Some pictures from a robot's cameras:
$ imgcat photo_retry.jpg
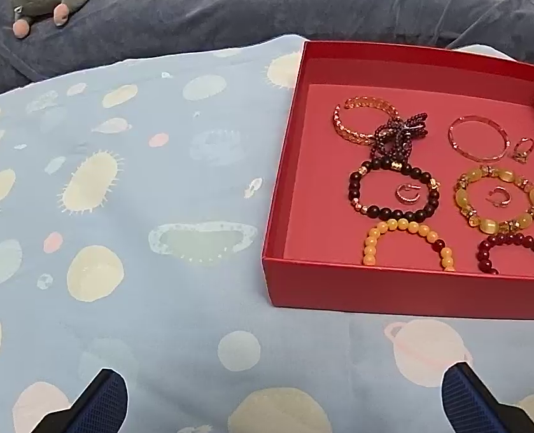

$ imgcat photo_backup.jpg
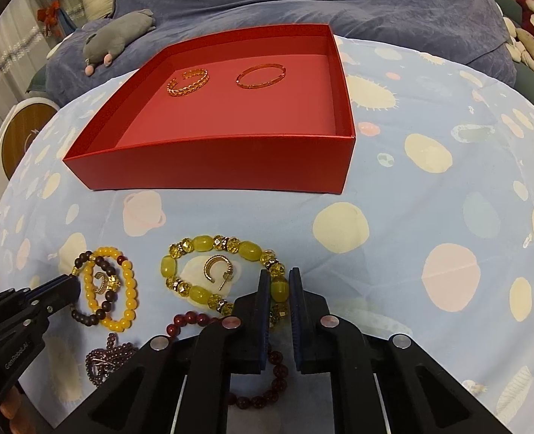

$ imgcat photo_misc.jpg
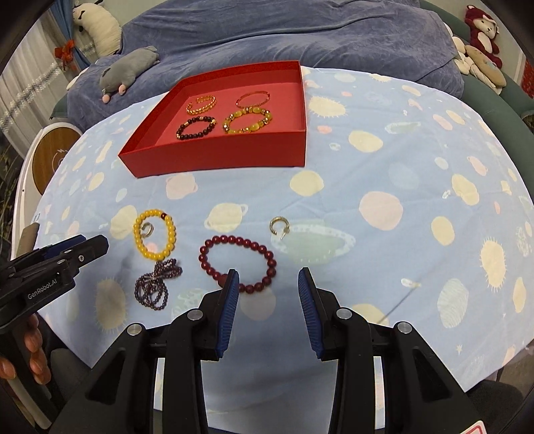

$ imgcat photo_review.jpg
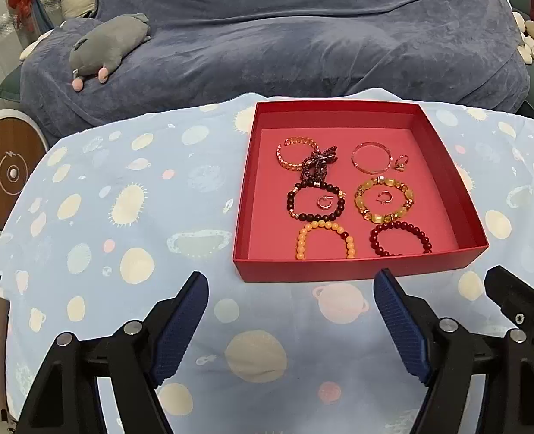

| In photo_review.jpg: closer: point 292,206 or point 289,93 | point 292,206 |
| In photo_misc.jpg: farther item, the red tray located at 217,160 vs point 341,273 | the red tray located at 217,160 |
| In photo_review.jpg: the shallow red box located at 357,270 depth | 21.8 cm |
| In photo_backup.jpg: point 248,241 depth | 14.0 cm |
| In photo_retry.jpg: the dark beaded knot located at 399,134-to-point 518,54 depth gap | 41.8 cm |
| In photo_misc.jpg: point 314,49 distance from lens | 60.7 cm |
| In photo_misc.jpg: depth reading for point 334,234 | 17.6 cm |
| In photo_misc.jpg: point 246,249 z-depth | 18.1 cm |
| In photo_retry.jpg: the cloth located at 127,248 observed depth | 26.4 cm |
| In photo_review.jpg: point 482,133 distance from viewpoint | 34.4 cm |
